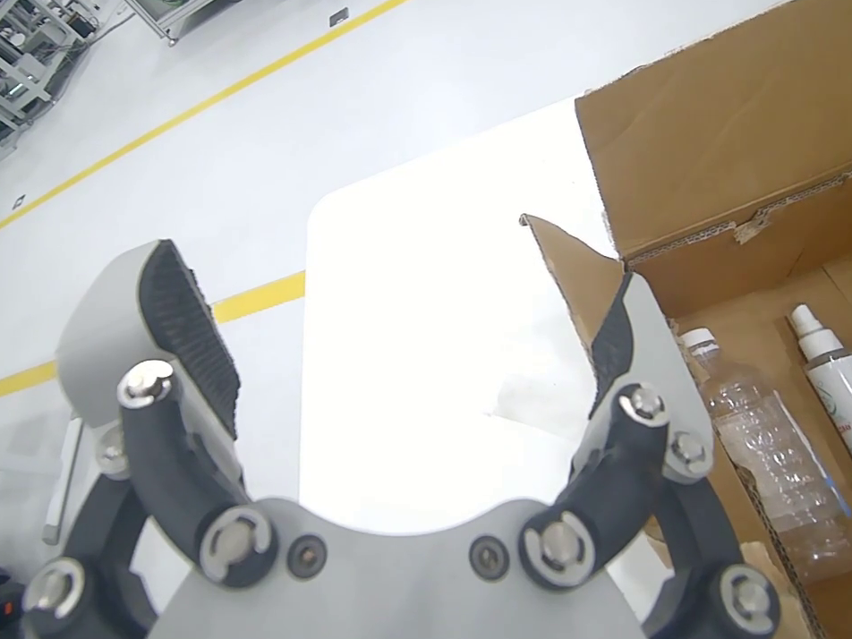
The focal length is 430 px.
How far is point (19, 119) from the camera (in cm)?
382.4
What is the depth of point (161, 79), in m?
2.911
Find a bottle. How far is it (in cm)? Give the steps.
Location: (762, 437)
Endpoints: (699, 328), (841, 572)
Span in the image = √((841 − 699)² + (572 − 328)²) = 282 px
True span ≈ 19.6 cm
Depth = focal length × true span ÷ span in the image = 430 × 19.6 ÷ 282 = 29.9 cm
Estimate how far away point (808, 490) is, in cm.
28.6
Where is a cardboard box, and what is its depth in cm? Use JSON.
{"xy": [805, 154], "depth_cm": 25.7}
